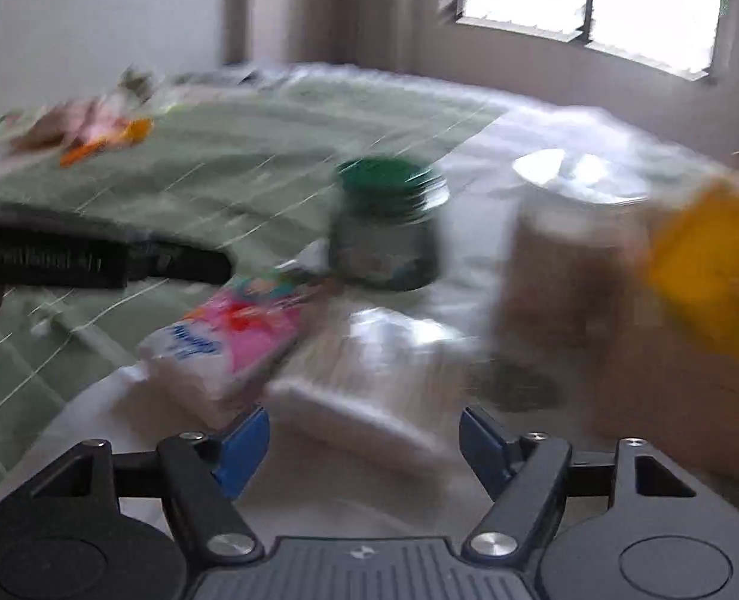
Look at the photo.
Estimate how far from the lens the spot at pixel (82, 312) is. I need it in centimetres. The depth is 24.3 centimetres.
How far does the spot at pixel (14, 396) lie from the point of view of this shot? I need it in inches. Roughly 7.2 inches.
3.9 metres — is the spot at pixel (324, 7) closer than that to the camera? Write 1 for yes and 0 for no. 1
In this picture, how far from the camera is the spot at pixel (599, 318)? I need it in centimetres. Depth: 25.3 centimetres.
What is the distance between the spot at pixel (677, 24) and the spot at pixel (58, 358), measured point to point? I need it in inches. 97.4 inches or so.
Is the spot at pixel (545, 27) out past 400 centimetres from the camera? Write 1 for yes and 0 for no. 0
